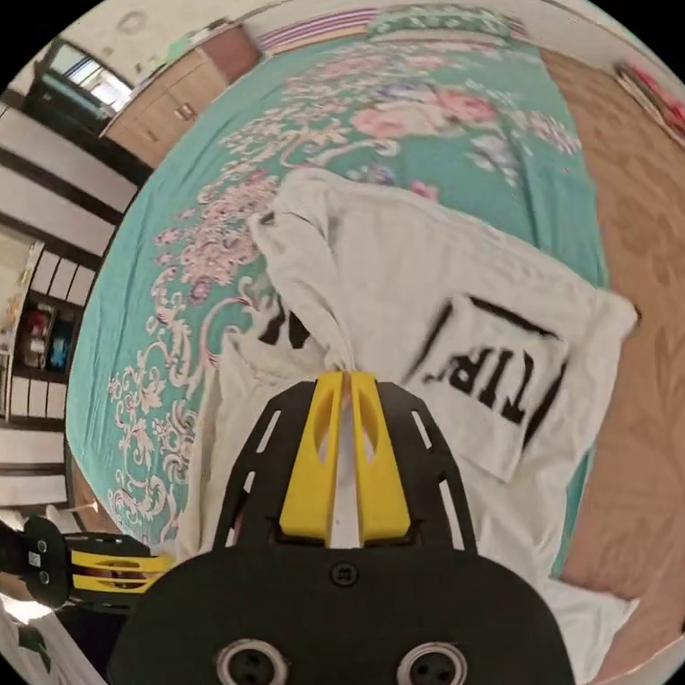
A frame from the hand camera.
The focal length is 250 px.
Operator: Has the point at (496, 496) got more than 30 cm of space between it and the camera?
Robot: no
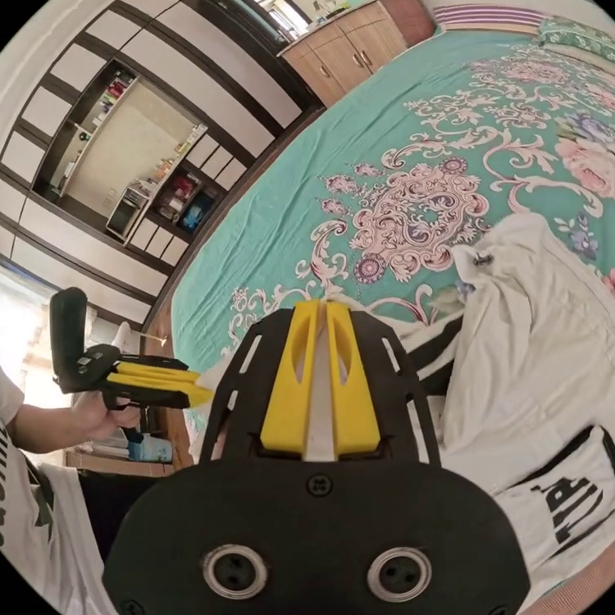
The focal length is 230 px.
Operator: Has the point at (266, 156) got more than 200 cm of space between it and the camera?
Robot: yes
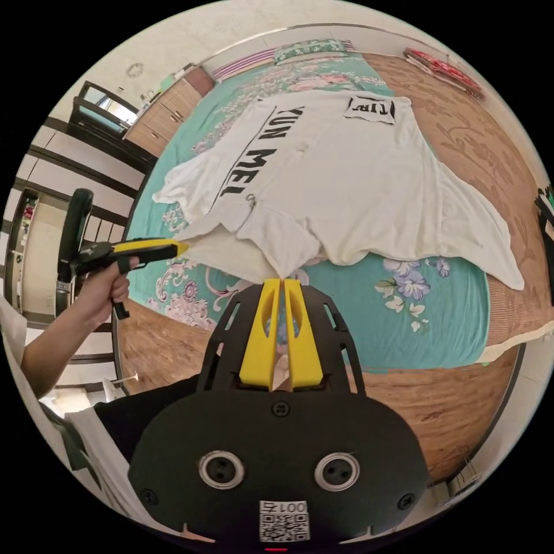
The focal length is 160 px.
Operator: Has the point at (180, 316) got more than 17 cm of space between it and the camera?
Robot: yes
